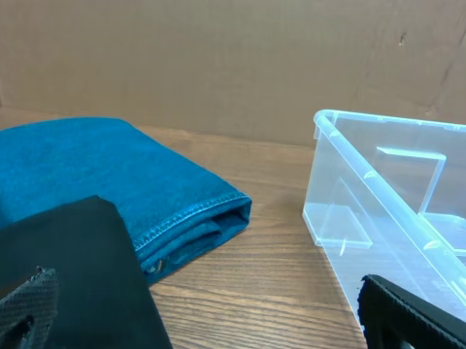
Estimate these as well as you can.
1. State the distance between the gripper fingertips and the container @ (x=422, y=200). (Unit: mm)
approximately 444 millimeters
2. For alignment with the black cloth @ (x=71, y=238), is a left correction of the hand required?
yes
3. Forward gap along the gripper's pointing direction between gripper tips and the black cloth @ (x=71, y=238) in mm?
approximately 111 millimeters
